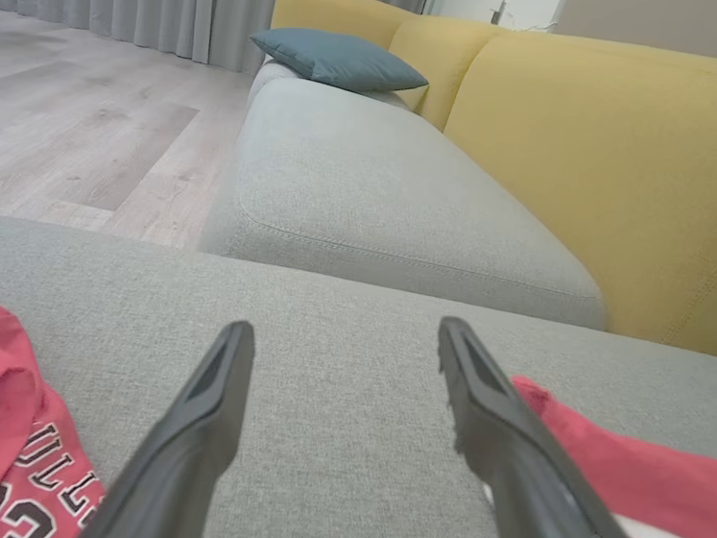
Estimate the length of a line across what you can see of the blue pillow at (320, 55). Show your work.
Real span ≈ 64.6 cm
Opposite edges: (252, 38), (427, 82)
Apparent span = √((427 - 252)² + (82 - 38)²) = 180 px
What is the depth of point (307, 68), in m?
1.48
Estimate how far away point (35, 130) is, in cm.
142.9
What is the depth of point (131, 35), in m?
3.13
